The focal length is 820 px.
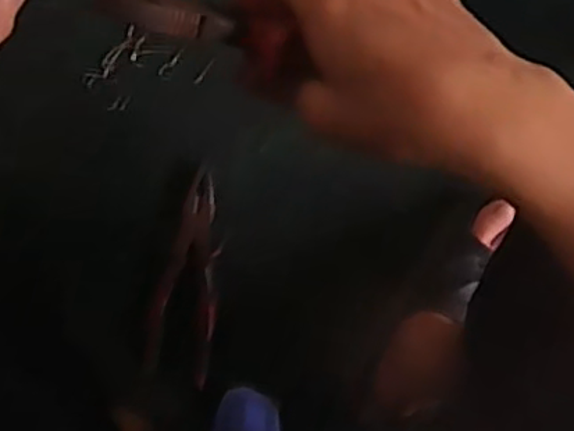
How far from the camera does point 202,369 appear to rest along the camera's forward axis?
0.744 meters

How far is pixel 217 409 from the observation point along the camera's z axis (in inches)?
29.13

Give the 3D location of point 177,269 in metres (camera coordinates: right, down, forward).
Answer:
(-0.100, 0.049, 0.742)

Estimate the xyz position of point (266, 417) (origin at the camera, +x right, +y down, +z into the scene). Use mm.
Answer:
(-18, 178, 717)

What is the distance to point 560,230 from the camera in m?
0.289

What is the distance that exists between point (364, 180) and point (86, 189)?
0.818 feet

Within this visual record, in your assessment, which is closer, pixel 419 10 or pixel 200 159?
pixel 419 10

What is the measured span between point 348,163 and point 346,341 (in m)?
0.163

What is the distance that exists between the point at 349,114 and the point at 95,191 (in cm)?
45.0

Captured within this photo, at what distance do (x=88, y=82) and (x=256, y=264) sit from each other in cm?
22.5

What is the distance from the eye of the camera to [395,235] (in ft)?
2.440

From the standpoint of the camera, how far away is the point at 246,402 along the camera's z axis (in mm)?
731

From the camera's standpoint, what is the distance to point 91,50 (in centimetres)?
74.1

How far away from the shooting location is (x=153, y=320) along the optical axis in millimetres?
733

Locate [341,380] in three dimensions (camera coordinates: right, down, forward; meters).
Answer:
(0.049, 0.150, 0.747)

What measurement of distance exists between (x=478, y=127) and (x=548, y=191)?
0.033 metres

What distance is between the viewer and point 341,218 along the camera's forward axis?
29.67 inches

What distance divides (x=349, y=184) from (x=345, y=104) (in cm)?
44.7

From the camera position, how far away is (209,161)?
749 mm

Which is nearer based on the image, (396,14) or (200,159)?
(396,14)

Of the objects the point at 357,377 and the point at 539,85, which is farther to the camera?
the point at 357,377
